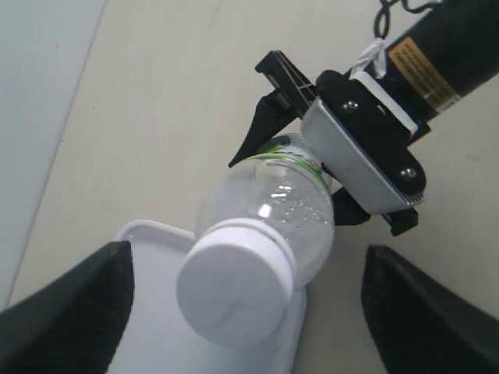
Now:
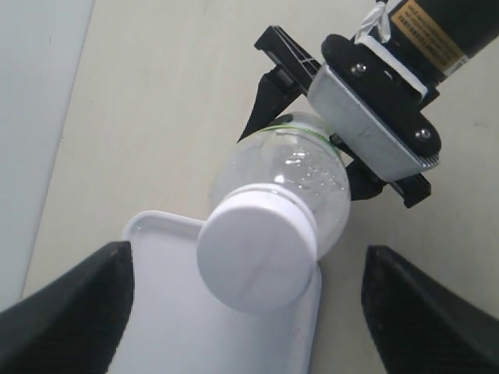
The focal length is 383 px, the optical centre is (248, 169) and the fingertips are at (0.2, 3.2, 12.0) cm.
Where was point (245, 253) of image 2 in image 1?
[222, 290]
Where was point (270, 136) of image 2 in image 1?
[260, 166]
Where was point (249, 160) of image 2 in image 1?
[238, 190]
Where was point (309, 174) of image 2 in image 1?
[293, 209]
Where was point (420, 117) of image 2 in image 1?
[407, 155]
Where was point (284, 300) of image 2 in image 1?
[257, 336]
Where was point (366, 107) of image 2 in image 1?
[354, 143]
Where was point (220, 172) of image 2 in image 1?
[208, 199]
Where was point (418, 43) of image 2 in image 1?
[412, 80]
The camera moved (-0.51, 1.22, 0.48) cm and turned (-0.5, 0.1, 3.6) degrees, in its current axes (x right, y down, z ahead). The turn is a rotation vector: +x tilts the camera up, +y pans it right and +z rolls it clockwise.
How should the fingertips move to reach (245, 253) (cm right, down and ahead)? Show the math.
In image 1: (222, 290)
Lens distortion: small
With the camera's turn undone = (222, 290) rotated by (0.5, -0.1, -3.6) degrees = (229, 288)
Parallax in y = 288 - 253 = 35 px
Pixels from centre = 288 - 169 = 119 px
Depth = (focal length * move down - pixels from centre * move ahead) / parallax = (383 * 1.22 - 119 * 0.48) / 35 = (467.26 - 57.12) / 35 = 410.14 / 35 = 11.7 cm
Right of the camera = (x - centre x) * depth / focal length = (245 - 248) * 11.7 / 383 = -0.1 cm
Down from the camera = (y - centre y) * depth / focal length = (253 - 169) * 11.7 / 383 = 2.6 cm
From the fingertips = (right, down, depth) - fingertips = (-0.1, 2.6, 11.7) - (0.2, 3.2, 12.0) = (-0.3, -0.6, -0.3) cm
Between the fingers? yes
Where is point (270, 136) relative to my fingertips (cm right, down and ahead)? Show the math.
In image 1: (260, 166)
Lens distortion: small
With the camera's turn undone = (260, 166) rotated by (0.5, -0.1, -3.6) degrees = (259, 162)
Parallax in y = 162 - 136 = 26 px
Pixels from centre = 162 - 169 = -7 px
Depth = (focal length * move down - pixels from centre * move ahead) / parallax = (383 * 1.22 - (-7) * 0.48) / 26 = (467.26 - (-3.36)) / 26 = 470.62 / 26 = 18.1 cm
Right of the camera = (x - centre x) * depth / focal length = (270 - 248) * 18.1 / 383 = 1.0 cm
Down from the camera = (y - centre y) * depth / focal length = (136 - 169) * 18.1 / 383 = -1.6 cm
From the fingertips = (right, down, depth) - fingertips = (1.0, -1.6, 18.1) - (0.2, 3.2, 12.0) = (0.8, -4.8, 6.1) cm
Between the fingers? no
